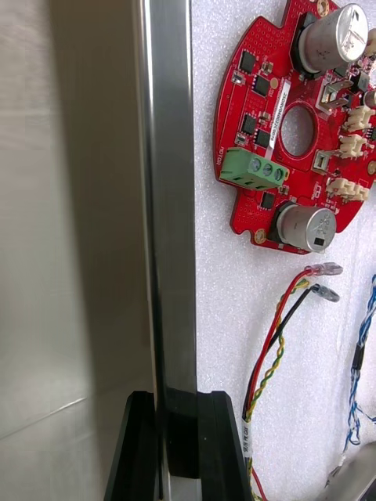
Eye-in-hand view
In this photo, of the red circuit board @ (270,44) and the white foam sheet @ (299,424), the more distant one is the white foam sheet.
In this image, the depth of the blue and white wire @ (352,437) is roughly 28 centimetres.
